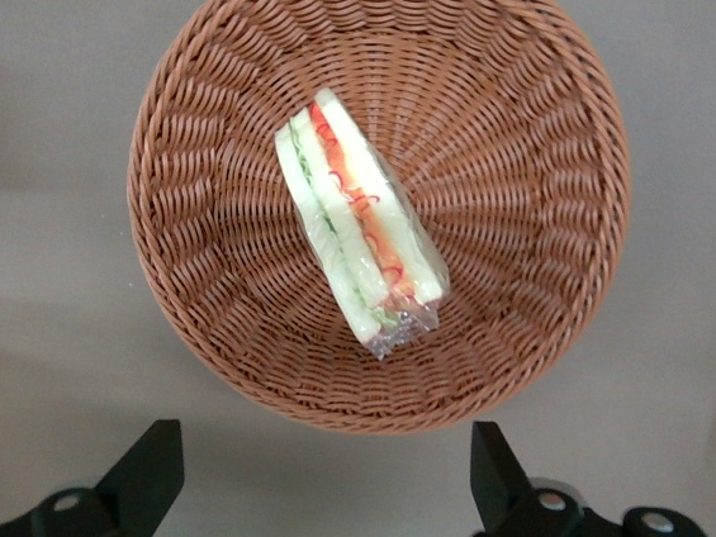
Input: Seen from the camera, which is farther off, the sandwich at [358, 233] or the basket at [529, 214]?
Output: basket
Input: Seen from the camera, which is farther off, the spot at [539, 398] or the spot at [157, 203]?
Output: spot at [539, 398]
Input: In terms of distance from the camera, does the spot at [19, 386] exceed the spot at [377, 398]?
Output: Yes.
Input: What is the distance between the spot at [703, 1] and the spot at [615, 280], measured point to point? (Unit: m)
Output: 0.181
Input: So how far away from us is the spot at [703, 1] in this picture? (Unit: m)
Output: 0.297
Input: How far is the sandwich at [358, 233] from the basket at [529, 214]? (Unit: m)
Output: 0.142
